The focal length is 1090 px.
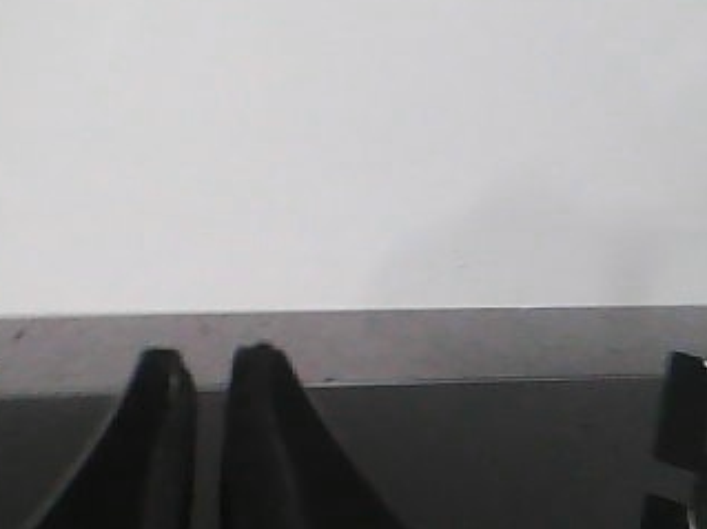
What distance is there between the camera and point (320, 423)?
90 millimetres

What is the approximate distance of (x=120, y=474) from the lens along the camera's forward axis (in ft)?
0.26

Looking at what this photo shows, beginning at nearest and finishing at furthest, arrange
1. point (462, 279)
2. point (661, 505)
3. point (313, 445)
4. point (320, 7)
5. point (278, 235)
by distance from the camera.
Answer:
point (313, 445)
point (661, 505)
point (320, 7)
point (278, 235)
point (462, 279)

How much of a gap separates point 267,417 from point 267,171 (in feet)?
1.69

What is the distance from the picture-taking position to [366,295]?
25.32 inches

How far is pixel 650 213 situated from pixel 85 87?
33.8cm

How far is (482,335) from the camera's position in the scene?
632mm

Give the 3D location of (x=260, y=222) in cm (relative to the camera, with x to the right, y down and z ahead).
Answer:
(-5.1, -2.3, 60.9)

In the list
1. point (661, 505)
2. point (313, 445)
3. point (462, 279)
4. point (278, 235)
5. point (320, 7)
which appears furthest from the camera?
point (462, 279)

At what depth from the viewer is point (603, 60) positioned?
2.055ft

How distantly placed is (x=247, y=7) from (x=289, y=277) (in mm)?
157

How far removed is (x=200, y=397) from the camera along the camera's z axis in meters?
0.41

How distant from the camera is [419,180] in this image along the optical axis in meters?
0.63

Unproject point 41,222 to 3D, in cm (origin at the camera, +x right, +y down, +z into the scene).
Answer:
(-16.7, -2.1, 57.5)

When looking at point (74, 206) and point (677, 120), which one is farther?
point (677, 120)

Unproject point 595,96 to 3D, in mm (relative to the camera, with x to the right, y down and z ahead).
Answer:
(136, -96, 633)

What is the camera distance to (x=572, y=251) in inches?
26.27

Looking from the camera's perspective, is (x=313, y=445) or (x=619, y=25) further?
(x=619, y=25)

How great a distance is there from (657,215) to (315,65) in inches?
8.98

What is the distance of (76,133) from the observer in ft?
1.84

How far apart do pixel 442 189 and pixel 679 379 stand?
7.77 inches

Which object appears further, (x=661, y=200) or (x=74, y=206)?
(x=661, y=200)

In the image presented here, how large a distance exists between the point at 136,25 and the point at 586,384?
29.3 cm
